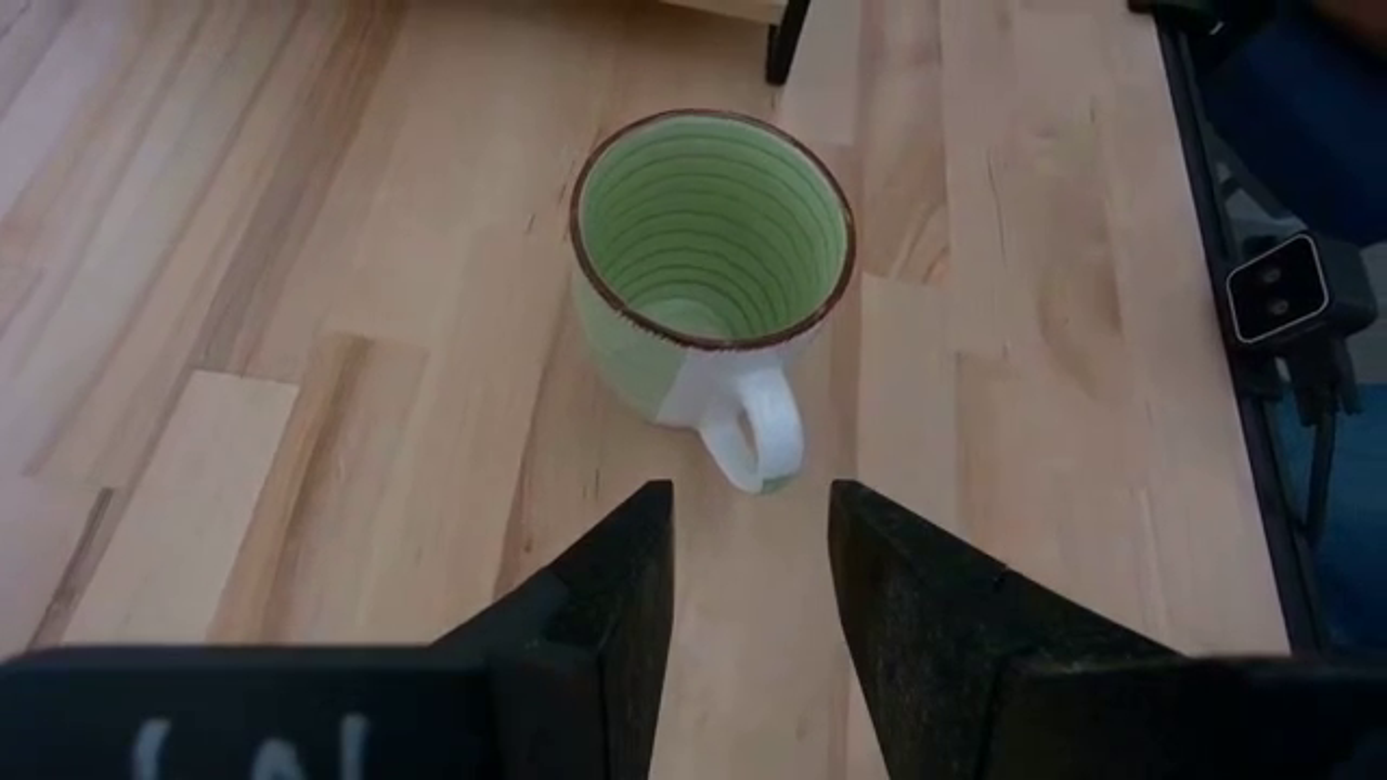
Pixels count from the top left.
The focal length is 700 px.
For the green mug, the width is 72 mm.
Measured from the camera, the white handle is 215 mm away.
End to end, the green mug spans about 106 mm.
